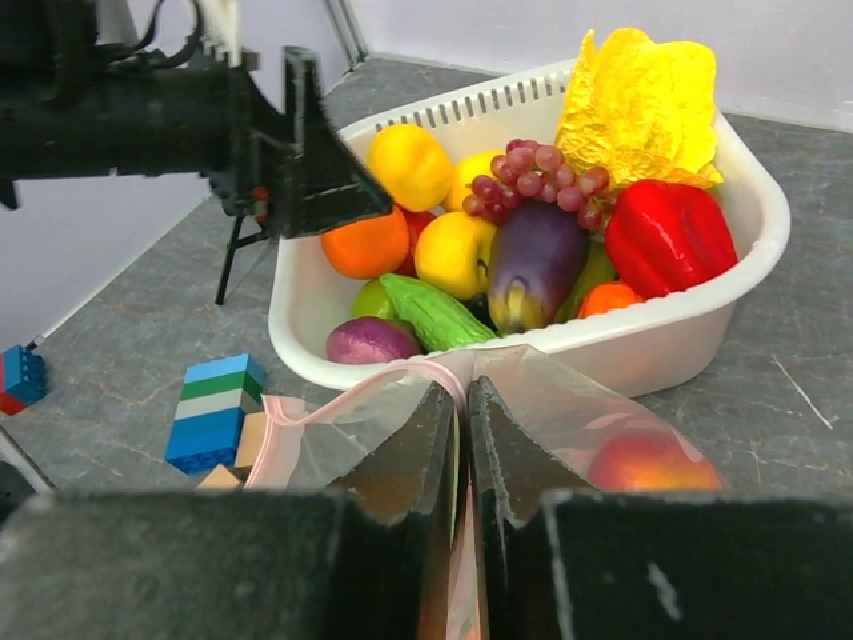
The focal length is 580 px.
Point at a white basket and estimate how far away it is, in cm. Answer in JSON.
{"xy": [680, 323], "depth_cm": 34.9}
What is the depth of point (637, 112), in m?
0.408
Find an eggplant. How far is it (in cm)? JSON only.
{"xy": [539, 256], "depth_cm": 40.3}
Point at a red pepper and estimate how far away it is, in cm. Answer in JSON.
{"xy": [668, 240], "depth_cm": 35.7}
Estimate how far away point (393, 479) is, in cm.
8.1
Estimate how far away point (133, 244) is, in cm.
74.9
